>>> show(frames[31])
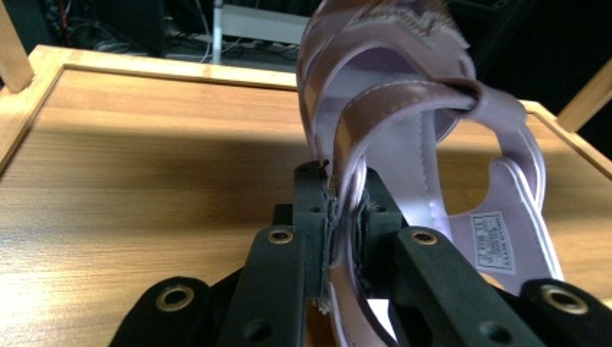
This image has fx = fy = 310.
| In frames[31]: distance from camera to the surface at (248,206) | 6.4 inches |
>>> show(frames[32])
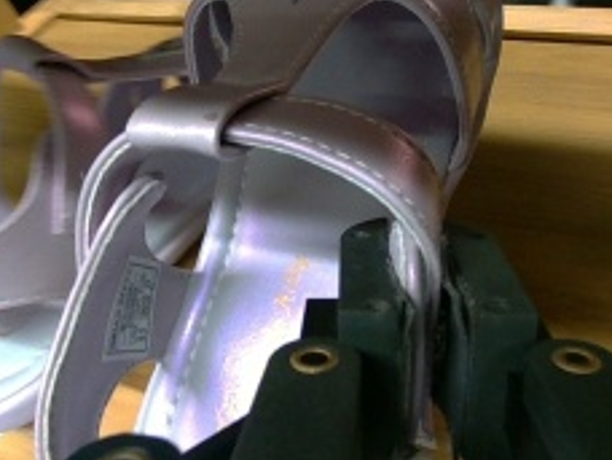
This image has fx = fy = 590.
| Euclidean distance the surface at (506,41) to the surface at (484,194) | 3.5 inches |
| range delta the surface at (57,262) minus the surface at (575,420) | 3.8 inches |
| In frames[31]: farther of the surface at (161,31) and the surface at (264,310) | the surface at (161,31) |
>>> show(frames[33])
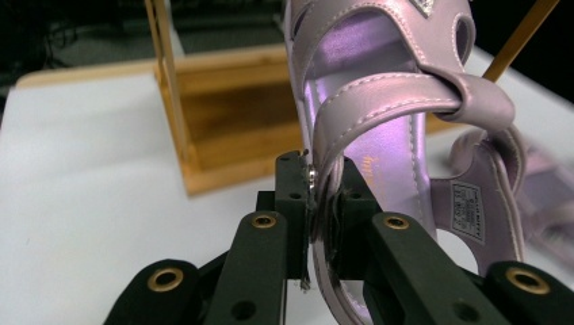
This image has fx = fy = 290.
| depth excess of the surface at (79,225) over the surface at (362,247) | 6.6 inches |
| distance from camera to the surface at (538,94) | 20.4 inches |
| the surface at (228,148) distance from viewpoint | 12.8 inches |
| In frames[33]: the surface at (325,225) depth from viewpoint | 3.4 inches |
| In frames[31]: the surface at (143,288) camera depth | 4.8 inches |
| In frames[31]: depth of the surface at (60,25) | 57.1 inches |
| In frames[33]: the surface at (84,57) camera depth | 60.3 inches |
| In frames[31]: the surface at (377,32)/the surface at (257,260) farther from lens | the surface at (377,32) |
